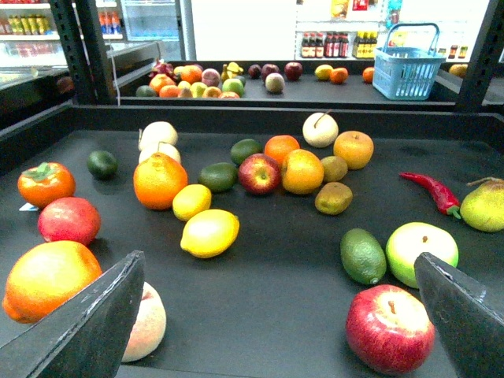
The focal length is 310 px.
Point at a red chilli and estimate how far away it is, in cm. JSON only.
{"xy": [440, 193], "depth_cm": 59.4}
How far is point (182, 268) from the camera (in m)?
0.47
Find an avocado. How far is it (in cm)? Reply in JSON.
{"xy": [362, 254], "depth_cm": 42.0}
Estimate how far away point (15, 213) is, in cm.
59.9
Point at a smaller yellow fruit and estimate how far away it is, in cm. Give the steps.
Pixel: (192, 201)
Edges: (173, 211), (209, 190)
Apparent size = √((209 - 173)² + (211 - 190)²) = 42 px
Physical size ≈ 7.5 cm
Distance from the camera = focal length · physical size / apparent size = 310 · 7.5 / 42 = 55.4 cm
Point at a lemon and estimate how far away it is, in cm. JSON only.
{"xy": [209, 233], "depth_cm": 46.5}
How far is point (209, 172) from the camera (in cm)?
63.4
